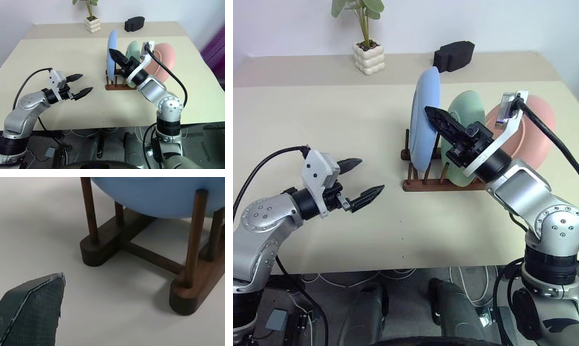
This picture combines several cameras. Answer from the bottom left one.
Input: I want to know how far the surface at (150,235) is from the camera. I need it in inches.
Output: 11.2in
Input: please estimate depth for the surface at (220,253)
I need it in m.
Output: 0.229m
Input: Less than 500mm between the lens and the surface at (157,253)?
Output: yes
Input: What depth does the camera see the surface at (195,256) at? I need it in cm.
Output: 18.3cm
